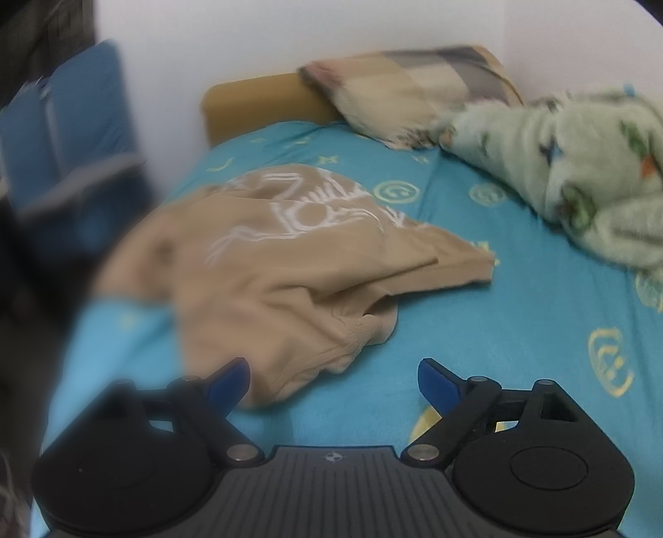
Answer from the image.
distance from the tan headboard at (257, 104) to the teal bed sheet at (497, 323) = 35 inches
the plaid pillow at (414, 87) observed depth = 27 inches
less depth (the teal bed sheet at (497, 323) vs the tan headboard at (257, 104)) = The teal bed sheet
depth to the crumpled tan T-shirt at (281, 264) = 8 inches
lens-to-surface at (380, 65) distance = 27 inches
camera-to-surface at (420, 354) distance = 9 inches
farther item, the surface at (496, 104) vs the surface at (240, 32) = The surface at (240, 32)
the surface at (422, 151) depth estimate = 25 inches
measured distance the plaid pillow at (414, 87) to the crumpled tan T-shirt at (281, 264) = 29 inches
